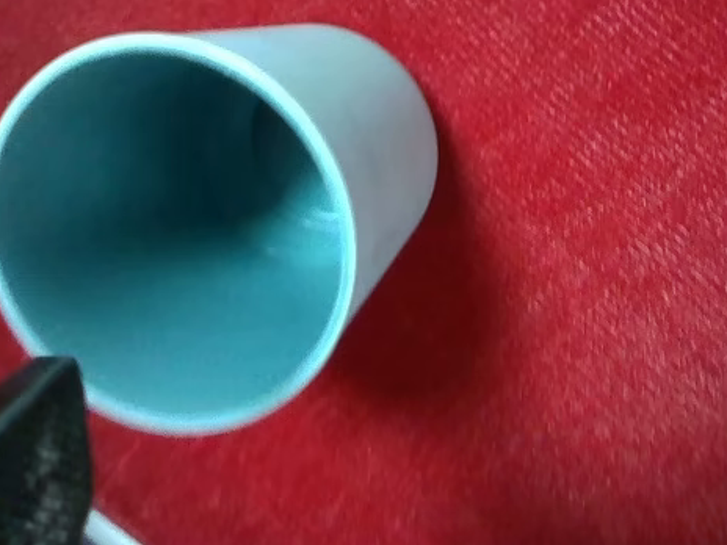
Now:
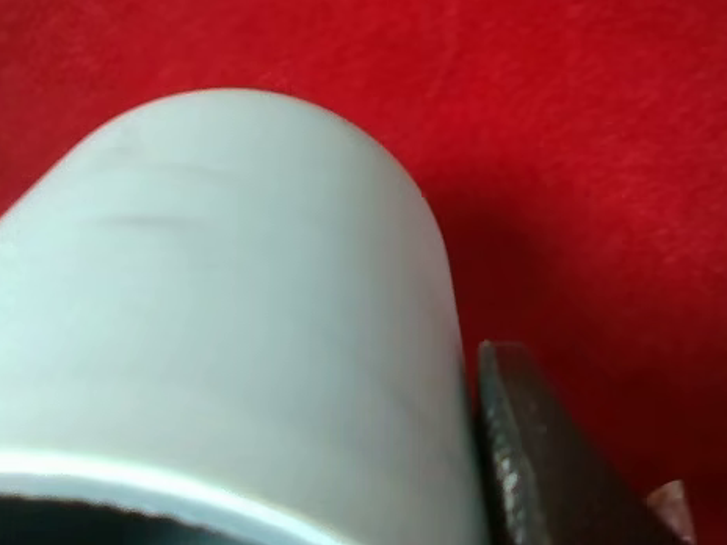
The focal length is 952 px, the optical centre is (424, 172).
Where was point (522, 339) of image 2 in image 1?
out of view
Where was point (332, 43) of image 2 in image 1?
out of view
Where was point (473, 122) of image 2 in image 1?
out of view
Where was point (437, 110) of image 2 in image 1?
out of view
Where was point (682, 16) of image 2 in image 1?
out of view
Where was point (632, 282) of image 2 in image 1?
out of view
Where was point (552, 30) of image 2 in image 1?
out of view
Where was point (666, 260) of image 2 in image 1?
out of view
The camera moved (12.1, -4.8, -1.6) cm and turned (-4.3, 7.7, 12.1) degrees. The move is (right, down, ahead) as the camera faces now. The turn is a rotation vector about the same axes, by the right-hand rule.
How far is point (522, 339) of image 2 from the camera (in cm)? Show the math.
Match in image 1: out of view, so can't triangulate
Depth ≈ 28.8 cm
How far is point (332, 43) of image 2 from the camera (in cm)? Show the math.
Match in image 1: out of view, so can't triangulate
Depth ≈ 26.2 cm
